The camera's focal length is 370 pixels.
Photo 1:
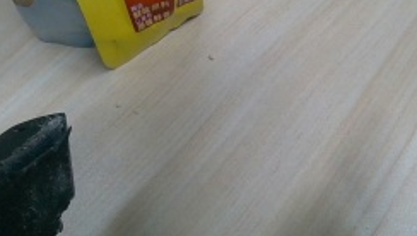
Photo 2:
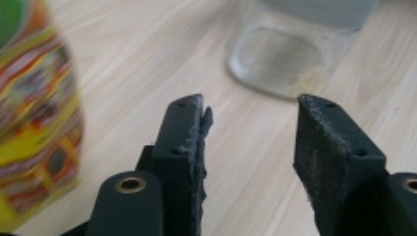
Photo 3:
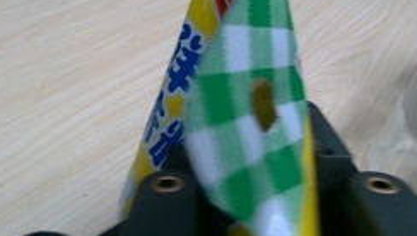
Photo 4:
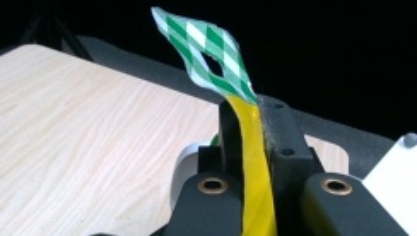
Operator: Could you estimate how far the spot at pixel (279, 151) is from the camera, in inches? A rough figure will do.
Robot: 3
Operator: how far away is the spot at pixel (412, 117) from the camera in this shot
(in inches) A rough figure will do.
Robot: 54
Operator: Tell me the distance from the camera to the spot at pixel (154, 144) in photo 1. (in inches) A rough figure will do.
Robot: 5
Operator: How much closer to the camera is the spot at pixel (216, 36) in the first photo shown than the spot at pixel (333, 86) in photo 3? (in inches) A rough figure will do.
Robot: 8
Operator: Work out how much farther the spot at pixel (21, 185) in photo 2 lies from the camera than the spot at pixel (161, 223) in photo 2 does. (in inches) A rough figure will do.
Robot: 4
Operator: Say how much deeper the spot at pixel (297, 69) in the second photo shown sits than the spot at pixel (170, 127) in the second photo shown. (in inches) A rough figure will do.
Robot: 6
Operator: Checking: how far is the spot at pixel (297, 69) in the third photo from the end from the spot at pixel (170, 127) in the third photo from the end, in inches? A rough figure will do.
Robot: 6
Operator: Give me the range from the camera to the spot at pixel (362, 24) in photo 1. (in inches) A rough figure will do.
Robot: 6
